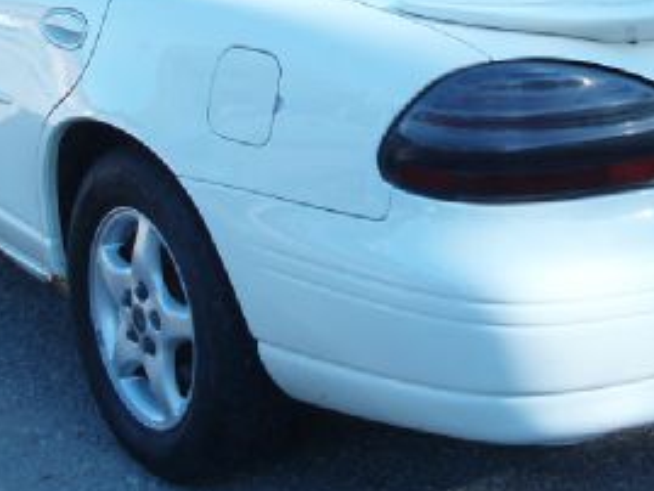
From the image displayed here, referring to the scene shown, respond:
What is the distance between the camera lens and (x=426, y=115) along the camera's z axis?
301 cm

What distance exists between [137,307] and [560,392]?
1.10m

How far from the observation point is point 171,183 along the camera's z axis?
3502 millimetres

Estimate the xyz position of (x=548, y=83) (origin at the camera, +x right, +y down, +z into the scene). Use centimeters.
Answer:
(38, -28, 299)

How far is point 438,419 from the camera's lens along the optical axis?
3.10m

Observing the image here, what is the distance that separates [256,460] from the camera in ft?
12.0

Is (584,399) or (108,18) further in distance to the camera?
(108,18)

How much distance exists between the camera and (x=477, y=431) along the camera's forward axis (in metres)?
3.07

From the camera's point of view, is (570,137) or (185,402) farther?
(185,402)

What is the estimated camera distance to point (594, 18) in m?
3.03

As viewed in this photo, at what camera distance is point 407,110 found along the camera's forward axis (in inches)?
119

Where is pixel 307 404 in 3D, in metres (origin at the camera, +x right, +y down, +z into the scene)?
(-0.04, 0.32, 3.57)

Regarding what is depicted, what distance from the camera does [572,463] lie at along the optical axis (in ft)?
12.4

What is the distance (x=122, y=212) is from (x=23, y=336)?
1.08m

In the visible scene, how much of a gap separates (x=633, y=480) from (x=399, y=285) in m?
0.94

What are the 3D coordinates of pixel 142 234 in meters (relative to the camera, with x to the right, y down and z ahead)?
(-0.38, -0.02, 3.65)

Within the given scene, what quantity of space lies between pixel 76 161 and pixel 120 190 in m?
0.36

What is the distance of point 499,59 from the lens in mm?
3013

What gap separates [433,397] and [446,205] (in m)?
0.35

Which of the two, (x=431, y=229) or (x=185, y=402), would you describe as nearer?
(x=431, y=229)

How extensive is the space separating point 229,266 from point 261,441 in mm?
439
